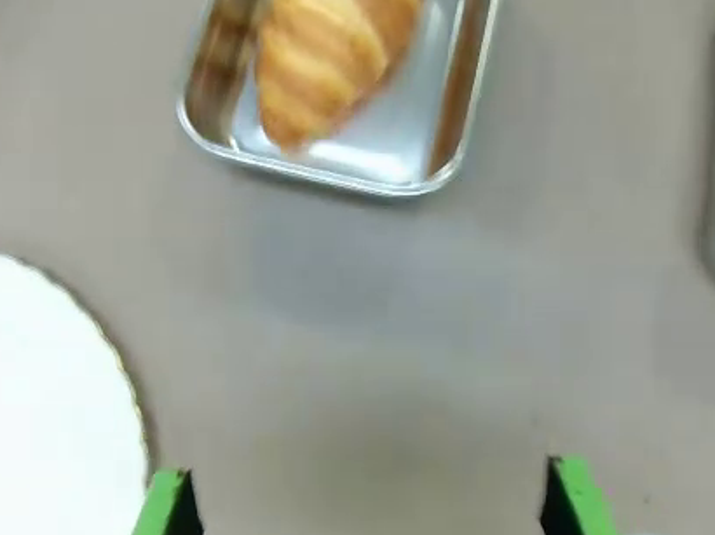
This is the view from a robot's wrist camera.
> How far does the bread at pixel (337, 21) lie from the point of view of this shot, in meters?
0.218 meters.
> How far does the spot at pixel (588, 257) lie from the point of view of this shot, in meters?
0.311 meters.
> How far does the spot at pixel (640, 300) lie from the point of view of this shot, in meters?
0.309 meters.
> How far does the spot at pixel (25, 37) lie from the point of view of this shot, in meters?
0.318 meters.
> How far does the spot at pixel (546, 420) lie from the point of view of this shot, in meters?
0.303 meters.
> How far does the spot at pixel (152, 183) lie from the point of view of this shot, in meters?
0.312 meters.
